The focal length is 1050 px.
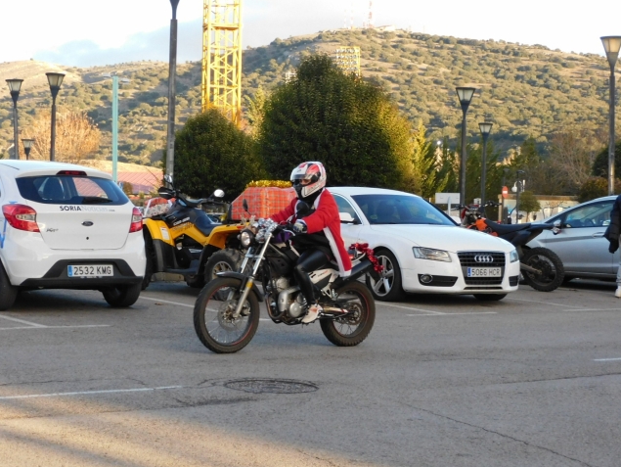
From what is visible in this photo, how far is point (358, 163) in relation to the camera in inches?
1643

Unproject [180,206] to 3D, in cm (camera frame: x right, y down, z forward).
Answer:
(-190, -40, 1529)

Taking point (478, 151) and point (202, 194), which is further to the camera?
point (478, 151)

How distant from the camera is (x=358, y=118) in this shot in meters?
41.7

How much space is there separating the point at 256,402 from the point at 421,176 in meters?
59.6

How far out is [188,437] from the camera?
6.28 meters

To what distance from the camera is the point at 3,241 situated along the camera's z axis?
38.8ft

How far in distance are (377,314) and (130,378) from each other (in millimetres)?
5545

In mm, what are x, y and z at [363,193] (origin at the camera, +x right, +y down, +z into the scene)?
(817, -621, 16199)

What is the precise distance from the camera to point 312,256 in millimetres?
9838

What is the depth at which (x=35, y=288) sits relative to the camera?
1206cm

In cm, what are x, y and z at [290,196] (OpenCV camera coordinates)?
(-42, -80, 2248)

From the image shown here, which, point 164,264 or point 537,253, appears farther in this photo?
point 537,253

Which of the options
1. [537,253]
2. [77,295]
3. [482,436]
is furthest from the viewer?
[537,253]

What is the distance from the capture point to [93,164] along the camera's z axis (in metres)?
78.6

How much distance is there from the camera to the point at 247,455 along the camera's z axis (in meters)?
5.91

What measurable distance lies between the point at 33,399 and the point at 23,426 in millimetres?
795

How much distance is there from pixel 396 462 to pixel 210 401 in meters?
1.88

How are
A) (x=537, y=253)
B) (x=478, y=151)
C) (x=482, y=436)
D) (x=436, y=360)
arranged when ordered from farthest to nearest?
(x=478, y=151) → (x=537, y=253) → (x=436, y=360) → (x=482, y=436)

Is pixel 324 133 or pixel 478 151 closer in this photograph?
pixel 324 133

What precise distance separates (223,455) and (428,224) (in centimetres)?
1018

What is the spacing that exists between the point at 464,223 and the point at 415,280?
16.3 feet

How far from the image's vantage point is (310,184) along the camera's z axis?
9.95 meters
